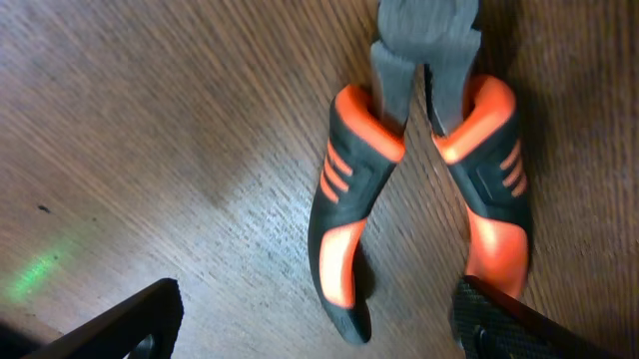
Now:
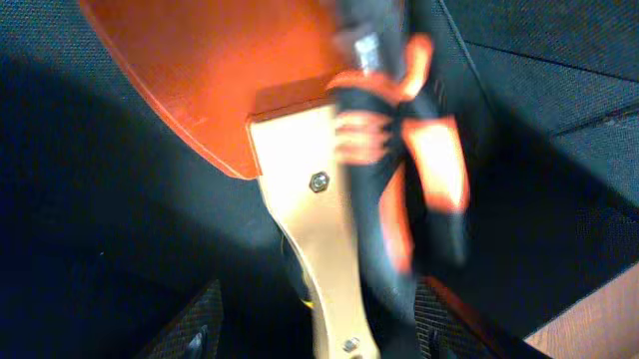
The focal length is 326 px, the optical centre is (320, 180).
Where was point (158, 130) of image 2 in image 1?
out of view
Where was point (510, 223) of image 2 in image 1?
out of view
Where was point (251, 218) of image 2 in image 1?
out of view
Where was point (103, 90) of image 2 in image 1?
out of view
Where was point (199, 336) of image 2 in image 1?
on the gripper
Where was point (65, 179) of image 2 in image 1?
out of view
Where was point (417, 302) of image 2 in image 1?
on the gripper
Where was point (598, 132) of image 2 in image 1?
out of view
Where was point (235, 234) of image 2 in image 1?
out of view
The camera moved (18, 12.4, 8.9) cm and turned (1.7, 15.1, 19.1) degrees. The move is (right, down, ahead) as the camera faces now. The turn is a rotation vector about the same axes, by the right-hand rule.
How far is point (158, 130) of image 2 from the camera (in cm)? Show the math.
Same point in image 1: out of view, so can't triangulate
Estimated depth ~ 12.0 cm
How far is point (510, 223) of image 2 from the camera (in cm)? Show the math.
Same point in image 1: out of view, so can't triangulate
Estimated depth ~ 14.9 cm
